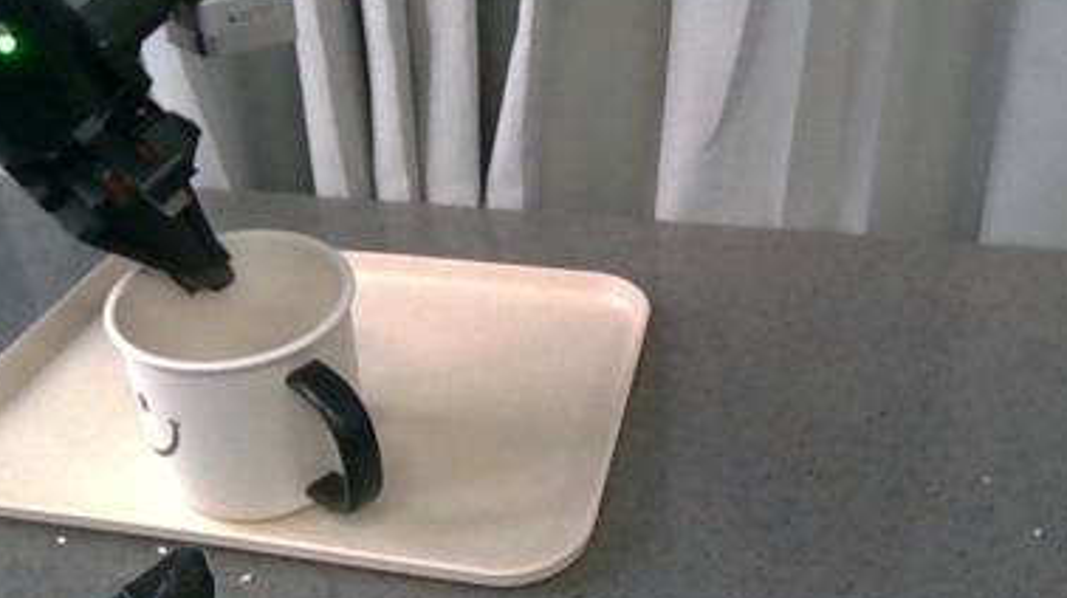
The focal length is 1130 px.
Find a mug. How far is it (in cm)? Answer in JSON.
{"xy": [244, 370], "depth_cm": 41.5}
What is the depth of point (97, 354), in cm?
57.4
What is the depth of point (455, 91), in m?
0.670
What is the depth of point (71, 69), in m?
0.366
